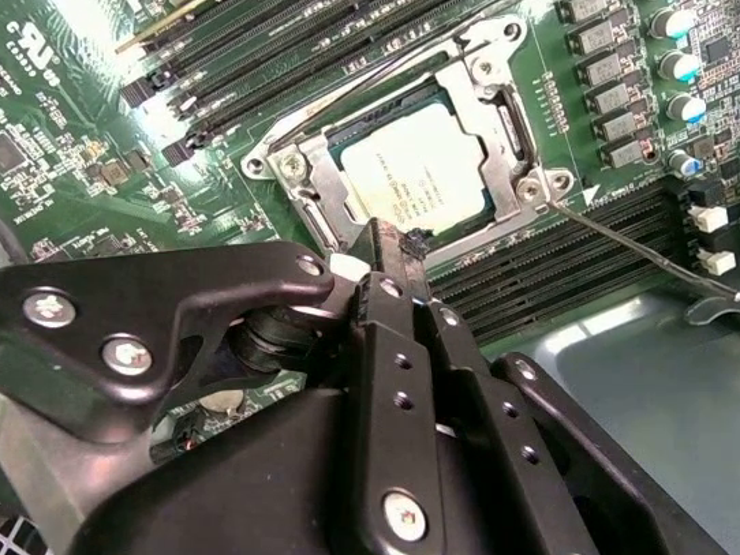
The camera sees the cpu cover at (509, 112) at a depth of 7.1 inches.
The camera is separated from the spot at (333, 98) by 6.9 inches.
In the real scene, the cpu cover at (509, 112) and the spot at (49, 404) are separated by 6.3 inches, point to point.
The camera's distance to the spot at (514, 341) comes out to 9.1 inches.
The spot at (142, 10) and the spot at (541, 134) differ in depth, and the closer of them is the spot at (142, 10).
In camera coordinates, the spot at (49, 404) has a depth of 2.6 inches.
